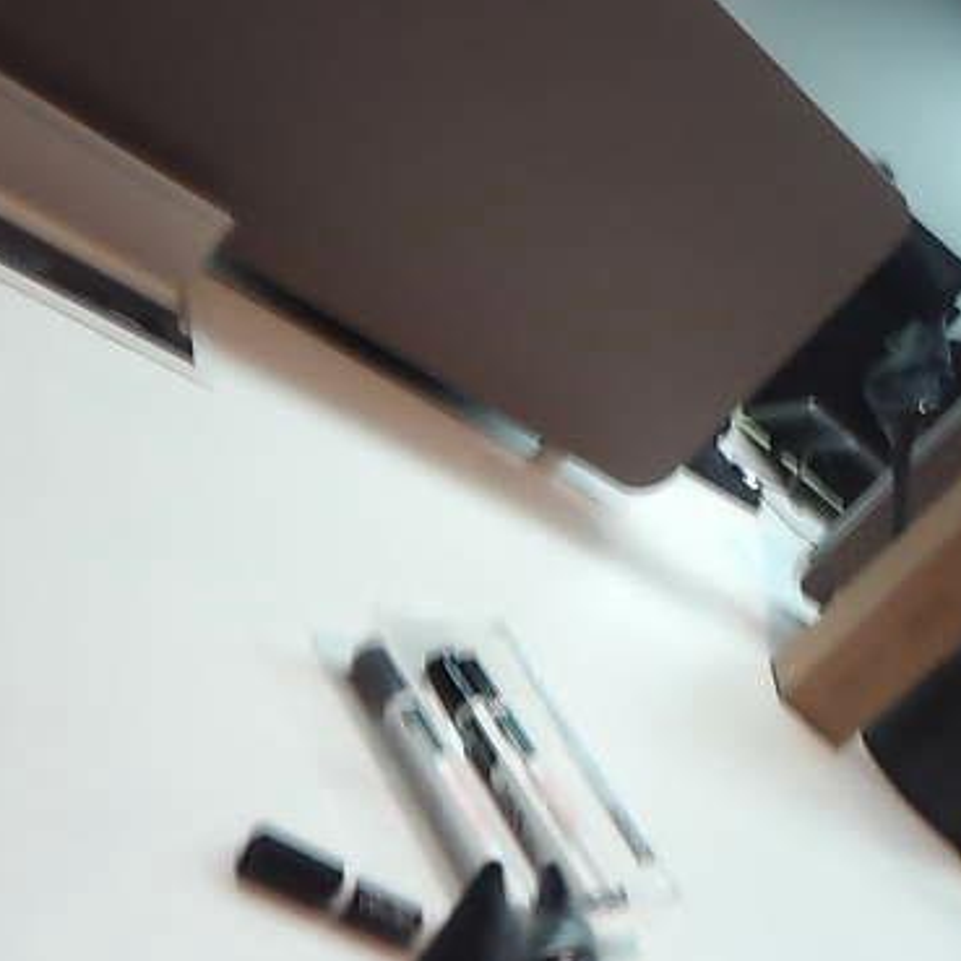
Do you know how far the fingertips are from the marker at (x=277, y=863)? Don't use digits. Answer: thirty-one centimetres
